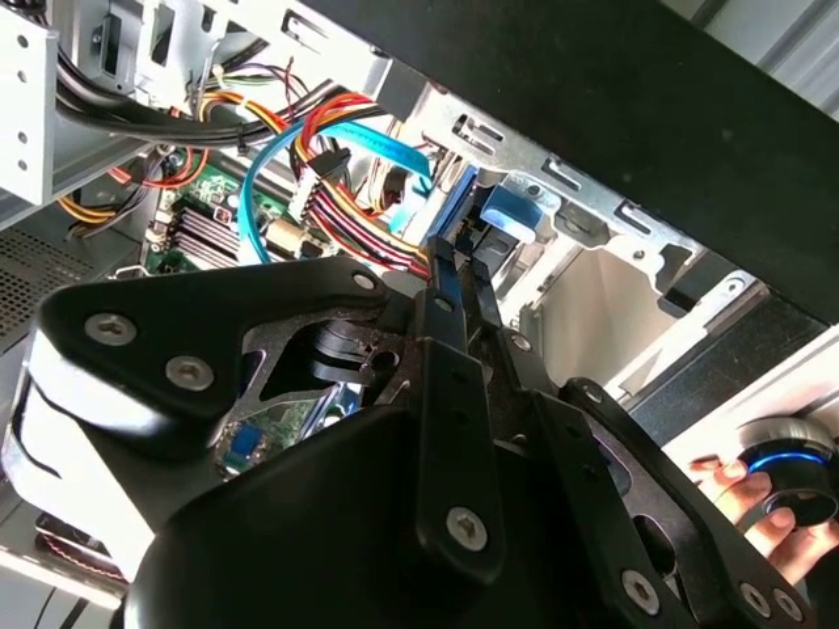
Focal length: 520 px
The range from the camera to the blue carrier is 6 inches.
